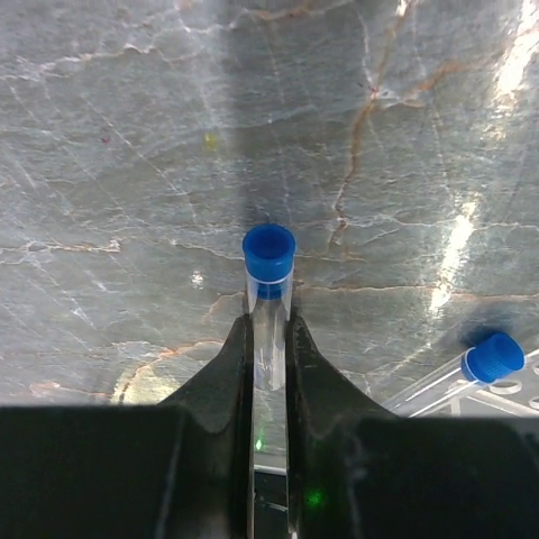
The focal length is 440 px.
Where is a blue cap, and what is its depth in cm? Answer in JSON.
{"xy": [494, 358], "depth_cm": 13.6}
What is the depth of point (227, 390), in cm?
8.4
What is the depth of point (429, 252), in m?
0.117
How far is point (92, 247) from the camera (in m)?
0.137
